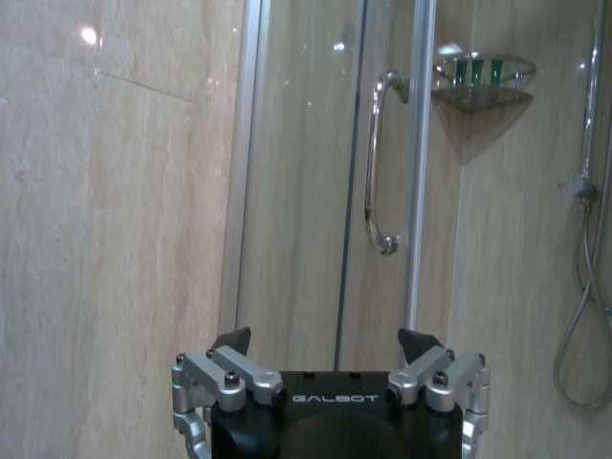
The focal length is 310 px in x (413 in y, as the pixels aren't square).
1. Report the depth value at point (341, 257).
Approximately 15.6 in
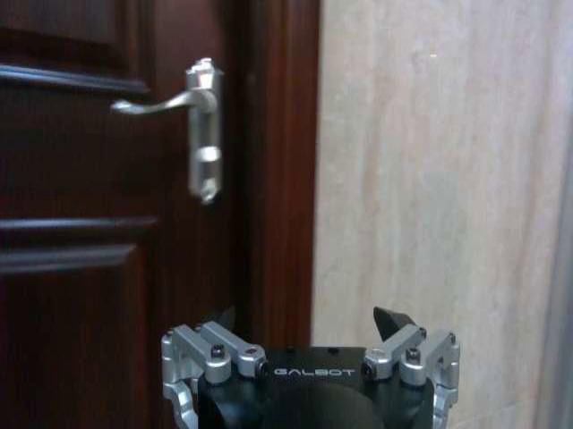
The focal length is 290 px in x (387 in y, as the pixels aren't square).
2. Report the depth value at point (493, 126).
Approximately 18.1 in
